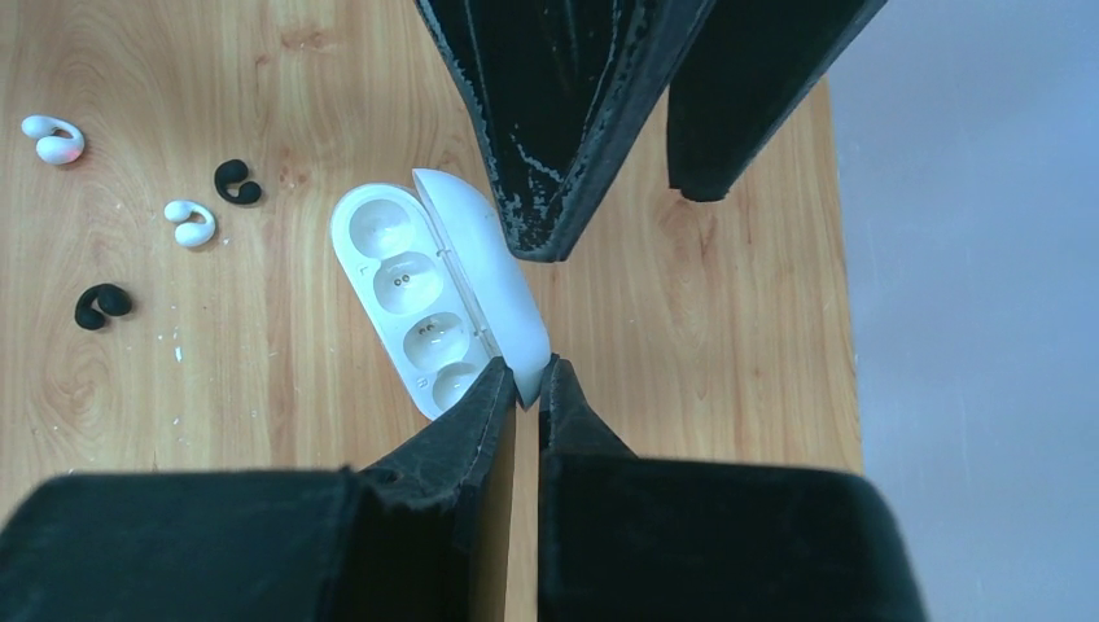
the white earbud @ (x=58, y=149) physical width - 0.021 m
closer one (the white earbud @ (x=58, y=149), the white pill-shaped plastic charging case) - The white pill-shaped plastic charging case
